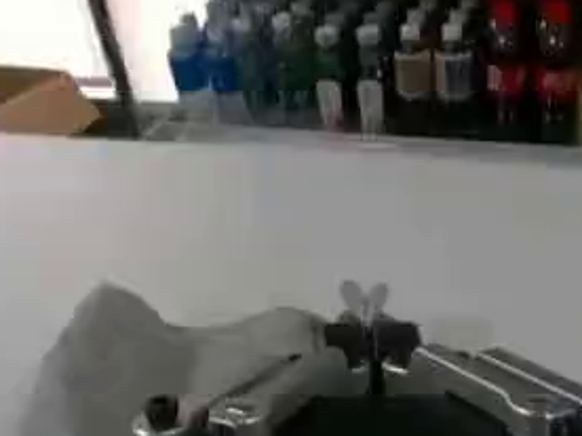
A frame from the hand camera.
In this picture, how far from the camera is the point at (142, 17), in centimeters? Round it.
208 centimeters
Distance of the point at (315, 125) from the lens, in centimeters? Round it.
124 centimeters
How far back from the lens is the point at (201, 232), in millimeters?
302 millimeters
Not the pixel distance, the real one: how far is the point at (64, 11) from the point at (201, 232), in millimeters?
2129 millimeters
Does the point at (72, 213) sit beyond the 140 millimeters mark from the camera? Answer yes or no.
yes
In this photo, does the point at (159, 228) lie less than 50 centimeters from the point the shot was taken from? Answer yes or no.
yes
